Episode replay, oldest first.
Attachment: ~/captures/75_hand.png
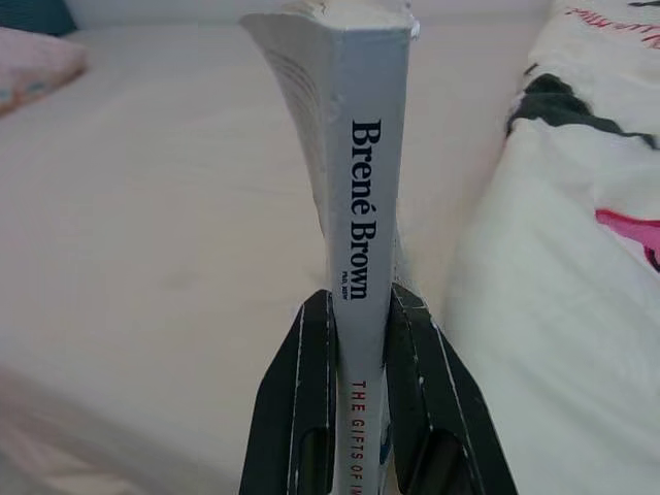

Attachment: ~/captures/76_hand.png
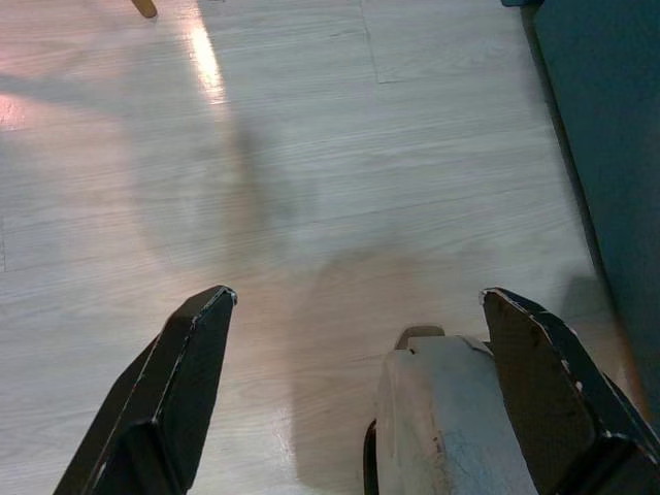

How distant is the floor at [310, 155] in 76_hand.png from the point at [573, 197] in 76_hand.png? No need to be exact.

374 mm

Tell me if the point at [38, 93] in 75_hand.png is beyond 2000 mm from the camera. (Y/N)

N

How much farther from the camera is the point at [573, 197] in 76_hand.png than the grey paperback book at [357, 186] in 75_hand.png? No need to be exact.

524 mm

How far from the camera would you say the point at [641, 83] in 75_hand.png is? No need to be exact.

381 mm

